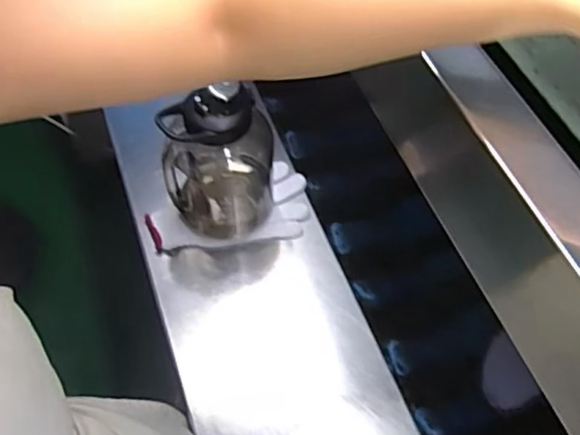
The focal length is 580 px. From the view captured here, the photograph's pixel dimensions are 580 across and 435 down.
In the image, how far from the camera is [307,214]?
79.0 centimetres

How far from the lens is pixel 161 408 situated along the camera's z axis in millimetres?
601

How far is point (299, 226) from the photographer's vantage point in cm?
77.7

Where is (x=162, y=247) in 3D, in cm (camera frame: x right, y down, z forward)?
(-16.4, 3.9, 75.1)

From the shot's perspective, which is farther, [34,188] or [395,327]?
[34,188]

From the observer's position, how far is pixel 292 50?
1.107 feet

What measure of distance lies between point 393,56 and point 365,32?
0.02 metres

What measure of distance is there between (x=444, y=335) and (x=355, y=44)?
48.1 centimetres

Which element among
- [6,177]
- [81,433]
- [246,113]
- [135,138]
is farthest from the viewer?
[6,177]

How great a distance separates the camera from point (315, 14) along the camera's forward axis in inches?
12.63

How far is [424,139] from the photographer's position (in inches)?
31.63

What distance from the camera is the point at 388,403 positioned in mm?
664

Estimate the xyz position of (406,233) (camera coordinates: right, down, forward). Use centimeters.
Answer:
(16.0, 2.2, 79.7)

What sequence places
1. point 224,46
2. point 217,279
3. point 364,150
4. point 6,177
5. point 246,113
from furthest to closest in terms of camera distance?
point 6,177, point 364,150, point 217,279, point 246,113, point 224,46

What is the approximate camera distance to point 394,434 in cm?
63.4

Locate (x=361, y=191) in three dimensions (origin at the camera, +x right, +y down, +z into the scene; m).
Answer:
(0.109, -0.040, 0.898)

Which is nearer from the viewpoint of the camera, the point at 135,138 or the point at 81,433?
the point at 81,433

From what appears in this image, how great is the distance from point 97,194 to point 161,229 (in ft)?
2.37

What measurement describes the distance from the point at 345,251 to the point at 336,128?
22.0 cm

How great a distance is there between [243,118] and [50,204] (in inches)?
37.13

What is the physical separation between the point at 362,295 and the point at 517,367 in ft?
0.68

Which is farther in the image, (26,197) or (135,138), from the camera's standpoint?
(26,197)

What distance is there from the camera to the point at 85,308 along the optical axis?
144.2 cm
